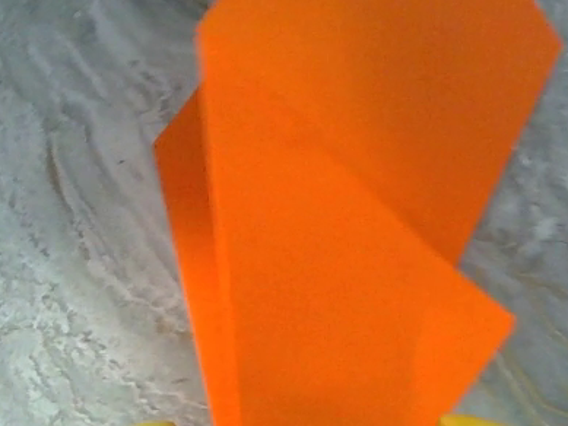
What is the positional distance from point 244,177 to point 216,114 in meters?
0.014

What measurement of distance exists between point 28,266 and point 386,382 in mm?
104

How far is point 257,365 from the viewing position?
12.2 cm

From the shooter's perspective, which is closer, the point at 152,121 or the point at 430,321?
the point at 430,321

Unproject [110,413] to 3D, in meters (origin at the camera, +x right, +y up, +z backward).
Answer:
(-0.046, -0.053, -0.149)

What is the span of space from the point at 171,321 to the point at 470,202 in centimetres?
9.2

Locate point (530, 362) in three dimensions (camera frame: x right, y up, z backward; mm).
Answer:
(71, -43, -159)

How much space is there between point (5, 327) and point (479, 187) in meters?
0.139

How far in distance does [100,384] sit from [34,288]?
0.033 meters

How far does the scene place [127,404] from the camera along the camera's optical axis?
150mm

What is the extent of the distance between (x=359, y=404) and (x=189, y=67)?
120 millimetres

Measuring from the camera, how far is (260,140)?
120 millimetres

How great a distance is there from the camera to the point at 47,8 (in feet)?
0.643

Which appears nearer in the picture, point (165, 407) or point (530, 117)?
point (165, 407)

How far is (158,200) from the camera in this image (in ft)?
0.565

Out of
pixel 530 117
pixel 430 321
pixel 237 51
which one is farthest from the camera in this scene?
pixel 530 117

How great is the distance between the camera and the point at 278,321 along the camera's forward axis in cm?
12.3

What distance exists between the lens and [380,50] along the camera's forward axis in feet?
0.453

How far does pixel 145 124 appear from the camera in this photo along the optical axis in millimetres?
181

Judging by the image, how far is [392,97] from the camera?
0.141 metres

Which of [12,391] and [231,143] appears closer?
[231,143]

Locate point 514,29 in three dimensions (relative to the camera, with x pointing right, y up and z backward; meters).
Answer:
(0.070, 0.055, -0.171)

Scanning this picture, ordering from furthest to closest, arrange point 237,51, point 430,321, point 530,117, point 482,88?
point 530,117 > point 482,88 > point 430,321 > point 237,51
